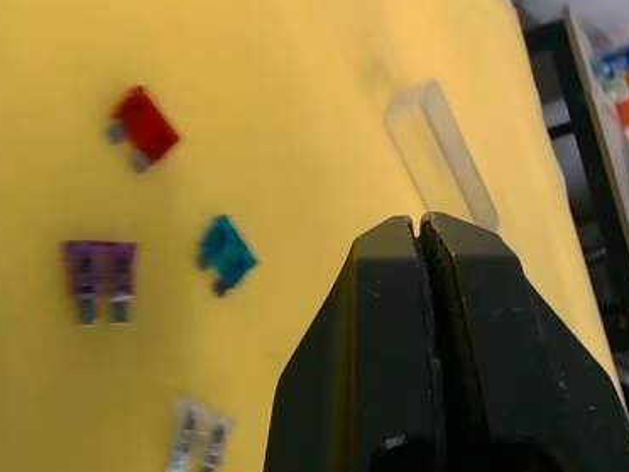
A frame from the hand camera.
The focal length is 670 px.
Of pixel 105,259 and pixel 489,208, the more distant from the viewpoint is pixel 489,208.
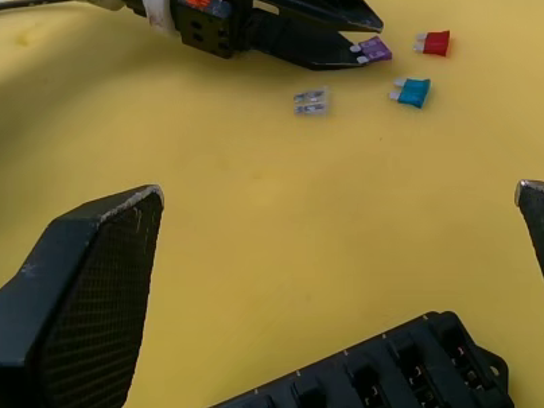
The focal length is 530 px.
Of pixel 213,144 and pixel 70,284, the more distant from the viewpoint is pixel 213,144.
